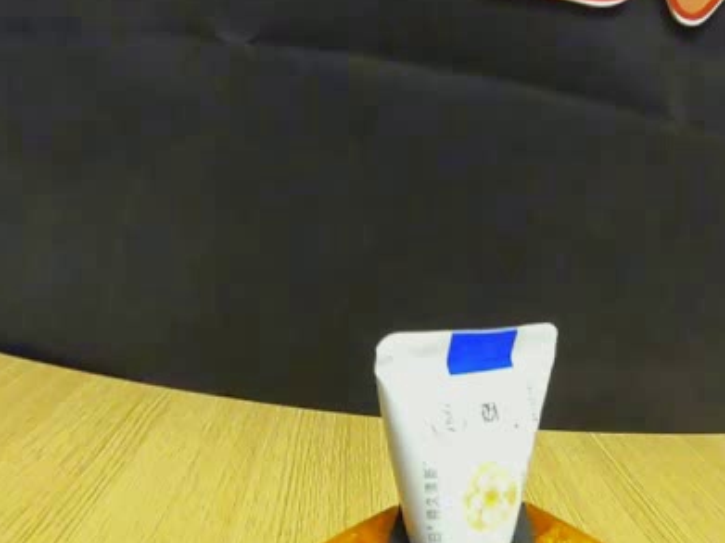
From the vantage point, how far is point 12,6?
393 mm

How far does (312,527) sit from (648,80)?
0.444 m

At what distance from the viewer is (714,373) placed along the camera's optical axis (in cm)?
47.5

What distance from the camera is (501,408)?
10.0 cm

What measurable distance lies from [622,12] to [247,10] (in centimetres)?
28.4

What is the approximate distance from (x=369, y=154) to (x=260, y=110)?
91mm

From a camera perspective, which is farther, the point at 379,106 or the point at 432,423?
the point at 379,106

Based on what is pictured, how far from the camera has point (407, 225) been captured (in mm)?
445

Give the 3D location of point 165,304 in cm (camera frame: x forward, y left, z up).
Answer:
(47.2, 16.4, -3.0)

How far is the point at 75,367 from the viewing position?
0.495 meters

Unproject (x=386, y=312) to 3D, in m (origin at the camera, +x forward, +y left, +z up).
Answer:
(0.467, -0.019, -0.036)

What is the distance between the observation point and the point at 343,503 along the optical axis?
376 millimetres

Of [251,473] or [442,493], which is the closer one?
[442,493]

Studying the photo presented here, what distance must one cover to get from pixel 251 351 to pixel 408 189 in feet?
0.644

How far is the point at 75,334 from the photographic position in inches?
19.05

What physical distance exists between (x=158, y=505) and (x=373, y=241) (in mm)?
266

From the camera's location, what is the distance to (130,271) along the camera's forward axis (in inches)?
18.29

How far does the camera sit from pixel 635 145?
0.421 meters

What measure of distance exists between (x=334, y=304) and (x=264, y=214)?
0.097 metres

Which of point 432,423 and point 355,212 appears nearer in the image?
point 432,423

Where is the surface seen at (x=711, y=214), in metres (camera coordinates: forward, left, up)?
(0.427, -0.285, 0.056)
